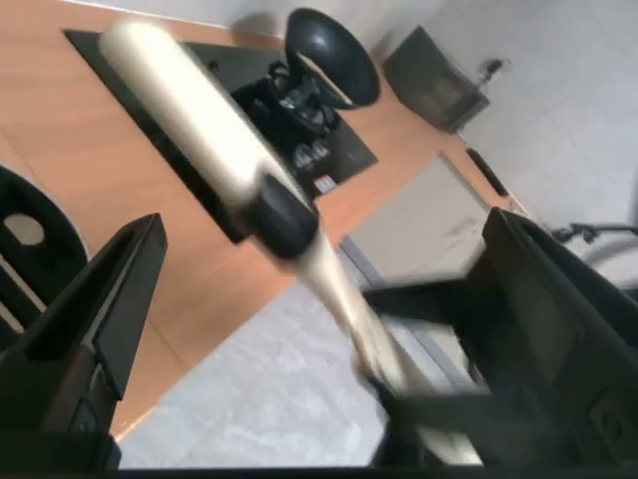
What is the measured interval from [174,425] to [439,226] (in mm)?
1178

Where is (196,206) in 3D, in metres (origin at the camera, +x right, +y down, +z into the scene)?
(-0.175, -0.047, 0.600)

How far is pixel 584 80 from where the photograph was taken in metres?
1.55

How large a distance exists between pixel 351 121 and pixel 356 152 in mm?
109

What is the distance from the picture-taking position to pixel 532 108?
5.357ft

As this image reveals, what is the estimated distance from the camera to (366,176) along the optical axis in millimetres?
972

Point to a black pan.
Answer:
[330, 60]

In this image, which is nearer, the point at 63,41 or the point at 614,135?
the point at 63,41

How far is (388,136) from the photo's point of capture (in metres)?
1.21

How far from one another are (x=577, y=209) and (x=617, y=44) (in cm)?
57.7

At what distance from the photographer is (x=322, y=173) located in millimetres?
815

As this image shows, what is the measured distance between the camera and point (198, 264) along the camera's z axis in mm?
544

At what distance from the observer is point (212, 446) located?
1.29 meters

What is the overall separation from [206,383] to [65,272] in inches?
49.83

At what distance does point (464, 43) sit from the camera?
5.262ft

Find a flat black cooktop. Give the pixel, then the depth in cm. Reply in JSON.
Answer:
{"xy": [352, 149], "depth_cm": 98.2}

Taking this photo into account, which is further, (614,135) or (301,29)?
(614,135)

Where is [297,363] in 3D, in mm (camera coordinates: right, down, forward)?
(-90, 495, 1706)

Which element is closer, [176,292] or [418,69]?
[176,292]
